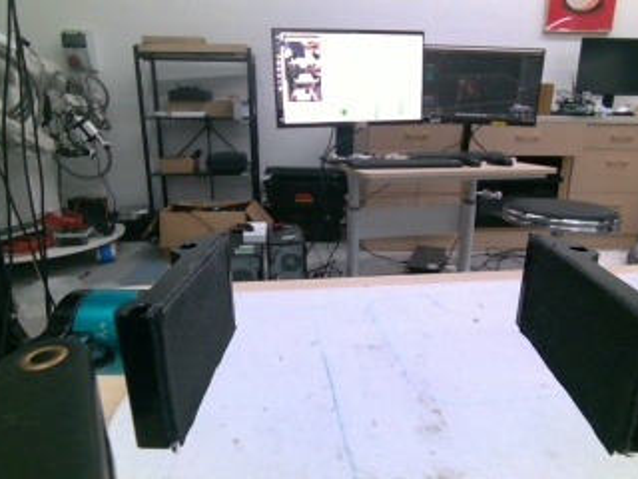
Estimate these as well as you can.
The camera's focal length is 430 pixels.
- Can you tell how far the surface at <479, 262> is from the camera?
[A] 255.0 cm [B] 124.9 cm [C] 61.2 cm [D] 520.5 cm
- [A] 255.0 cm
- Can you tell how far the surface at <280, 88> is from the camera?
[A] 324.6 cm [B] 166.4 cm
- [B] 166.4 cm
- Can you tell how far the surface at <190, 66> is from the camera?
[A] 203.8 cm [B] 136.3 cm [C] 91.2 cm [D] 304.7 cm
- [D] 304.7 cm
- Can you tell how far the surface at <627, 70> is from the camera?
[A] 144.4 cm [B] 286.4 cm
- [B] 286.4 cm
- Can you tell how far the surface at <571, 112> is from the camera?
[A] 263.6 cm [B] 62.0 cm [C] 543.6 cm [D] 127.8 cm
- [A] 263.6 cm
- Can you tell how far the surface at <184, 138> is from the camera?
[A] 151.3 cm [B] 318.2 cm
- [B] 318.2 cm
